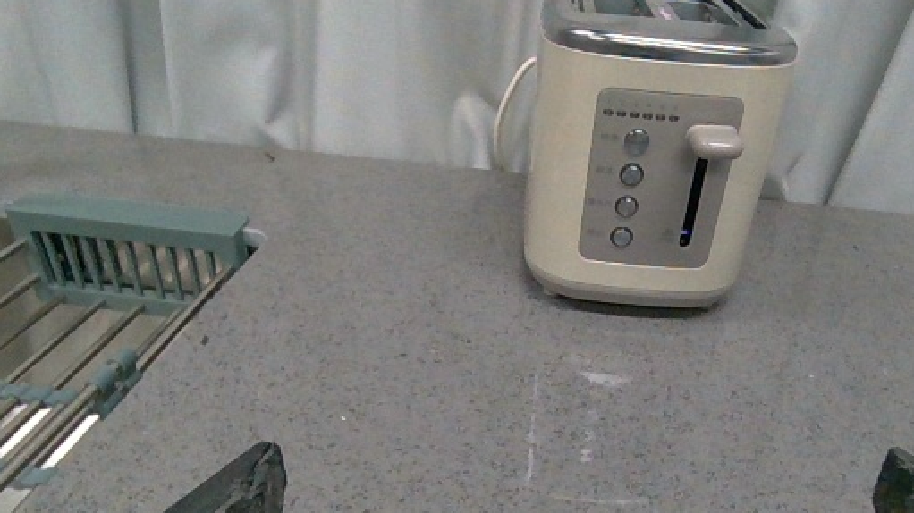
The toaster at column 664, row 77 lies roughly 35.0 cm from the fingertips.
